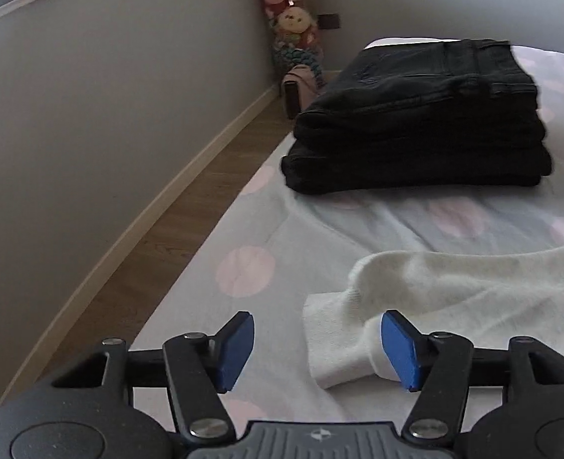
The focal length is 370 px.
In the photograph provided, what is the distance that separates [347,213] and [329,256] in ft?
0.23

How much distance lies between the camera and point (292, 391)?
0.30 m

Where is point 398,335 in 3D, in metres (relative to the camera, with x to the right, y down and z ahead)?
(0.036, 0.033, 0.110)

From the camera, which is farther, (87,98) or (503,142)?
(87,98)

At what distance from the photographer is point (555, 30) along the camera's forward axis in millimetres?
1240

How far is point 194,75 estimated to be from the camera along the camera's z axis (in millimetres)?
1420

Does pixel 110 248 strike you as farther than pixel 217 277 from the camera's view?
Yes

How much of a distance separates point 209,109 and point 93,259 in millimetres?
802

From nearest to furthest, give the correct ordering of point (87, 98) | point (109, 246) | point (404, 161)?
point (404, 161)
point (87, 98)
point (109, 246)

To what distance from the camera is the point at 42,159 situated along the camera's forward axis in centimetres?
91.8

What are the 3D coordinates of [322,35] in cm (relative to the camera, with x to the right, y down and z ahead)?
(20.6, -107.5, 186.7)

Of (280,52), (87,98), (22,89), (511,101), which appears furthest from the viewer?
(280,52)

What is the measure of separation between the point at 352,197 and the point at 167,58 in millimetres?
1142

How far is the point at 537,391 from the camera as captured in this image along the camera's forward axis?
0.06 metres

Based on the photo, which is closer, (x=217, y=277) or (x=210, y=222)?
(x=217, y=277)

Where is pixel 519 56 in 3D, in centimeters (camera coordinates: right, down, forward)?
(62.6, -47.2, 77.6)

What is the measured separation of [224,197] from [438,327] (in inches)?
46.12

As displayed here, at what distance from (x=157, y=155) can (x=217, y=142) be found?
1.210 feet

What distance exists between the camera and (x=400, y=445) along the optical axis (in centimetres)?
5.4

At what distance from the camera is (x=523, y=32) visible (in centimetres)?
134.0

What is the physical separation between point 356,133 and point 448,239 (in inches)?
6.29

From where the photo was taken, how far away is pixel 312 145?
432 mm

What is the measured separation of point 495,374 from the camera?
8.1cm
